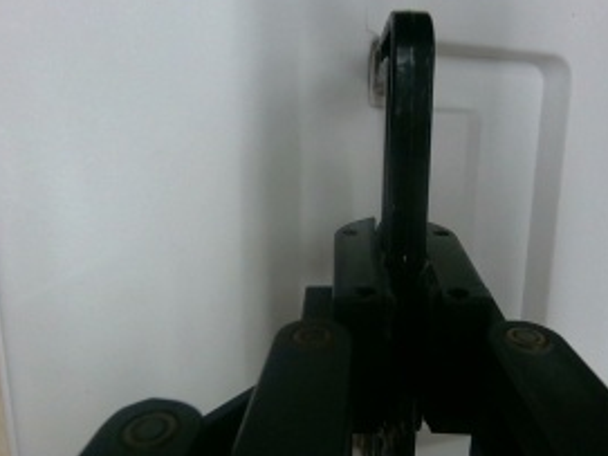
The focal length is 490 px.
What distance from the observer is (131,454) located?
5.6 cm

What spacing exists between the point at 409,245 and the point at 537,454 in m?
0.041

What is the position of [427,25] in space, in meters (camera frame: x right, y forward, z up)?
(0.021, 0.080, 0.034)

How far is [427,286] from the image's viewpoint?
83 millimetres

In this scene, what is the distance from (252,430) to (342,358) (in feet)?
0.058

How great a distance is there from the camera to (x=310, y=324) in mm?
77

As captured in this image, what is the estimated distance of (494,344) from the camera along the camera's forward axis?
0.229 ft

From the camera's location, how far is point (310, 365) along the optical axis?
67mm

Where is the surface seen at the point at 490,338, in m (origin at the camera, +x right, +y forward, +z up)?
(0.028, 0.071, -0.017)

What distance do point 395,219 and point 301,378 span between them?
3.5 cm

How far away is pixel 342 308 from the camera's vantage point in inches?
3.08

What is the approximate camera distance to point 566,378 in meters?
0.061

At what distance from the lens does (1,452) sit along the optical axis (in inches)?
10.88

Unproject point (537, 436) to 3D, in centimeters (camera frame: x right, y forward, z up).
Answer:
(2.7, 5.4, -2.4)

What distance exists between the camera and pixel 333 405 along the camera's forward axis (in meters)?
0.059
